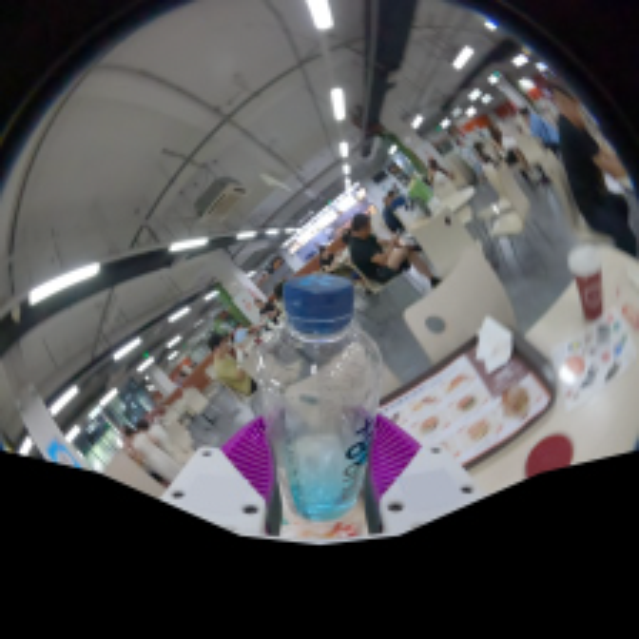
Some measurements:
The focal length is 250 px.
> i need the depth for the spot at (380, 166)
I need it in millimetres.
Roughly 6767 mm.
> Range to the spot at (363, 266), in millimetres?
Roughly 2530 mm.
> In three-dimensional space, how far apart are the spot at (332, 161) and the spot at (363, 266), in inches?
Roughly 224.4 in.
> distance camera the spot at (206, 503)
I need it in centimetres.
Roughly 5.9 cm.
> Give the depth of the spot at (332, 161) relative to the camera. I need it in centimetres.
Roughly 641.0 cm.
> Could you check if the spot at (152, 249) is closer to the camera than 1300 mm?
No.
